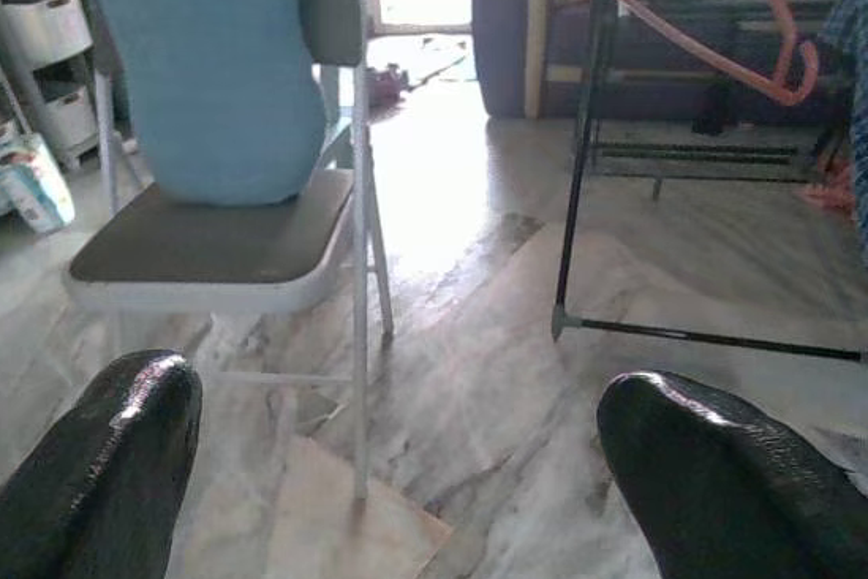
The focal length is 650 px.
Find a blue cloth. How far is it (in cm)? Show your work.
Pixel: (226, 102)
Edges: (130, 96), (310, 61)
Span in pixels = √((310 − 130)² + (96 − 61)²) = 183 px
Physical span ≈ 25.3 cm
Depth = focal length × physical span / span in pixels = 650 × 25.3 / 183 = 89.9 cm
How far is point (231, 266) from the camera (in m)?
0.801
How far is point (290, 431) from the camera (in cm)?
111.3
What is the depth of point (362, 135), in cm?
89.7
